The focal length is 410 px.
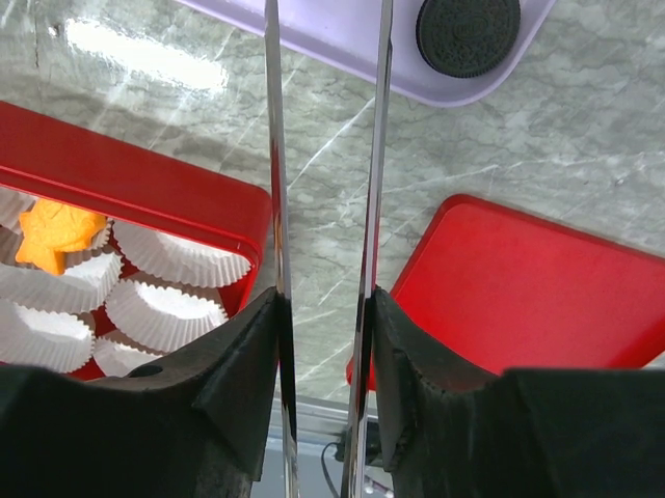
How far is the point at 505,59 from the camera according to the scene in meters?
0.198

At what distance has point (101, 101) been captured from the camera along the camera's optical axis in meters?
0.217

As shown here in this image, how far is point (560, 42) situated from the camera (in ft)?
0.678

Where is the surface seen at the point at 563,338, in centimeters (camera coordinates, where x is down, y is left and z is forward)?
(7.8, -19.0, 34.6)

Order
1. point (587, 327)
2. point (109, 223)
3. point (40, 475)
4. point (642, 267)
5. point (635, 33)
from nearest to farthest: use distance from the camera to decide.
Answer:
point (40, 475), point (635, 33), point (109, 223), point (642, 267), point (587, 327)

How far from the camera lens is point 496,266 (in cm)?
29.2

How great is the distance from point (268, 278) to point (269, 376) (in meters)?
0.178

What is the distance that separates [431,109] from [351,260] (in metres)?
0.115

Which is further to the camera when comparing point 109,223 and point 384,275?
point 384,275

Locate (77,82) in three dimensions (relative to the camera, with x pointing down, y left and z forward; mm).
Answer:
(-86, 137, 211)

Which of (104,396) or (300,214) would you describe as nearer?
(104,396)

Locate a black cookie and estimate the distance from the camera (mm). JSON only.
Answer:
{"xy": [468, 31], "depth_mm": 189}

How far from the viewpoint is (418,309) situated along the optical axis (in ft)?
1.040

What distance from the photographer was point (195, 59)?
0.206 metres

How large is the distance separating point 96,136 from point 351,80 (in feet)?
0.472

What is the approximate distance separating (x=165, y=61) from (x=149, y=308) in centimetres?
17.7

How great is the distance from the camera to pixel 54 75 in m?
0.208

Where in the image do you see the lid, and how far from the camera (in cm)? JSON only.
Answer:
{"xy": [520, 292], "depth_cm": 30.9}

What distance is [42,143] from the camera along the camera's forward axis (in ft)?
0.660
